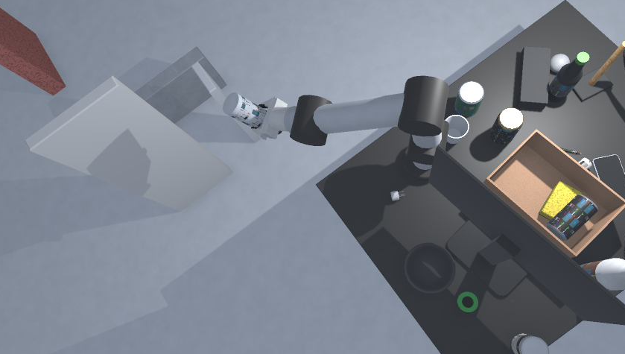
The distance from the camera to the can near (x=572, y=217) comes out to 1.27 m.
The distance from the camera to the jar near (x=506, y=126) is 1.34 m.
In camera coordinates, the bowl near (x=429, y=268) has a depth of 1.41 m.
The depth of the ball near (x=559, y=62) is 1.44 m.
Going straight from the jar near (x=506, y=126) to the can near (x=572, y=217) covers 0.30 m.
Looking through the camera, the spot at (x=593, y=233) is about 1.27 m away.
